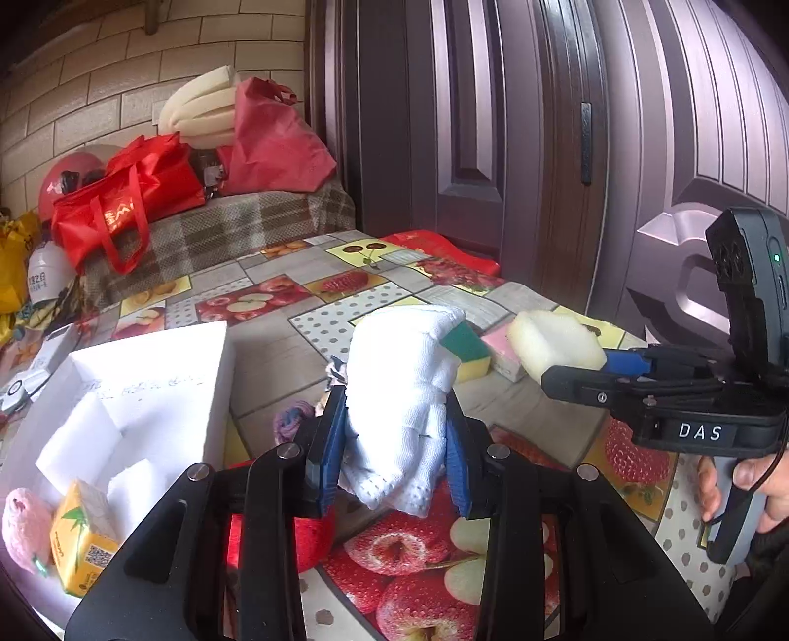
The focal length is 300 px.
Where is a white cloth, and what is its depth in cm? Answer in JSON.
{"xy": [402, 394], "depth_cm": 9.3}
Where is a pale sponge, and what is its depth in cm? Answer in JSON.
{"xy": [554, 345], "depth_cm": 15.8}
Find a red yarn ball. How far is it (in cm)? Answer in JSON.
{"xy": [308, 537], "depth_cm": 10.8}
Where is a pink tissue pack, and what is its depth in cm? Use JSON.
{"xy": [502, 353], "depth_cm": 24.9}
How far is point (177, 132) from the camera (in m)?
0.468
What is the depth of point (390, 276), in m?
0.448
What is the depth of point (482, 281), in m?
0.422
